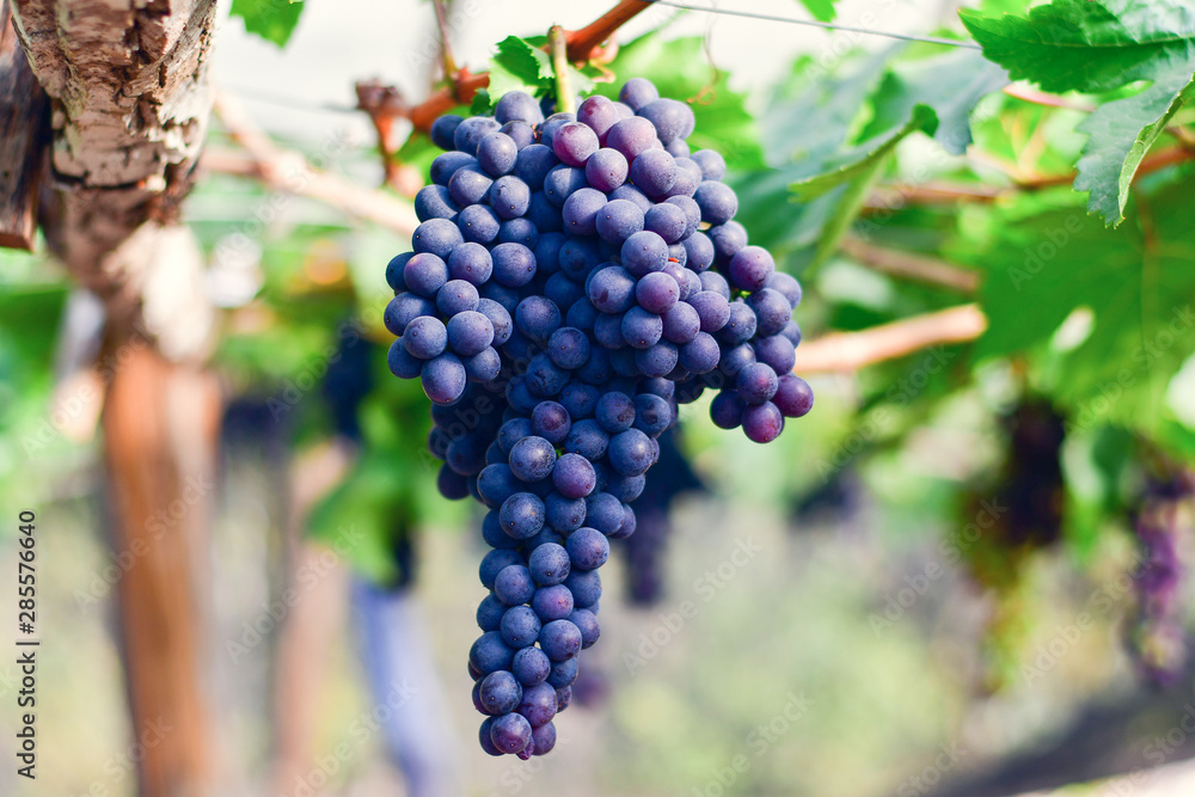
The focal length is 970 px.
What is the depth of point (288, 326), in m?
0.788
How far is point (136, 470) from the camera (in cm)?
68.2
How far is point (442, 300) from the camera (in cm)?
30.5
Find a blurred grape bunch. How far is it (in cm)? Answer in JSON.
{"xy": [1015, 525], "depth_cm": 74.5}
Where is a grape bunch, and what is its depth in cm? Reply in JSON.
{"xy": [576, 355], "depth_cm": 31.1}
